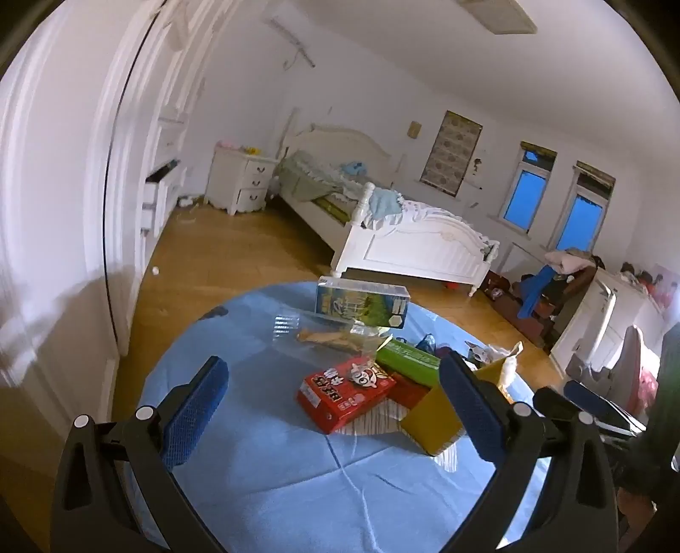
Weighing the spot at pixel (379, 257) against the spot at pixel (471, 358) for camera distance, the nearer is the spot at pixel (471, 358).
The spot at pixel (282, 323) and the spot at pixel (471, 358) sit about 0.9ft from each other.
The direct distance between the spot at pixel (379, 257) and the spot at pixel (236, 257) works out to 3.2ft.
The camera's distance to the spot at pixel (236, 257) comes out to 5.5ft.
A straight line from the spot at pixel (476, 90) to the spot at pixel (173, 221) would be 14.5ft long.
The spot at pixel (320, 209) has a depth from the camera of 6.5ft.
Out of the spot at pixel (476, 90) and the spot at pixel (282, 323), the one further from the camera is the spot at pixel (476, 90).
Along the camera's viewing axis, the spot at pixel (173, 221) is 5.9ft out.
